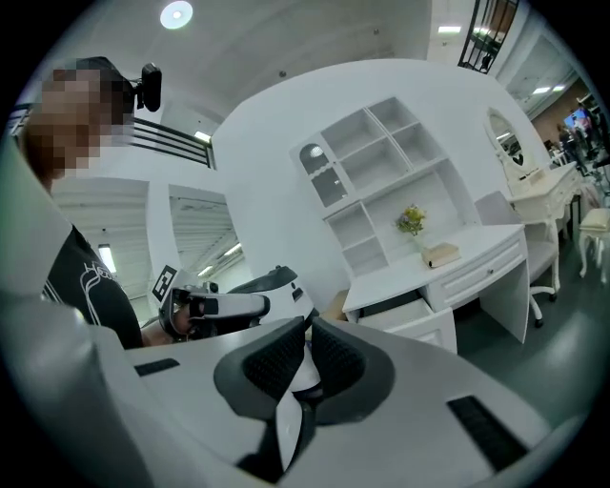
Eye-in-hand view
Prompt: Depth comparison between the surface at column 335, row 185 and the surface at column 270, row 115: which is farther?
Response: the surface at column 270, row 115

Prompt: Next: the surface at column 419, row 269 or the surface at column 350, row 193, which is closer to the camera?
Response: the surface at column 419, row 269

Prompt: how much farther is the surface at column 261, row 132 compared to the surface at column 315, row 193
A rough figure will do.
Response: 21 inches

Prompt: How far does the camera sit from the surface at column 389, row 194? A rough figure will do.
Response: 44 inches

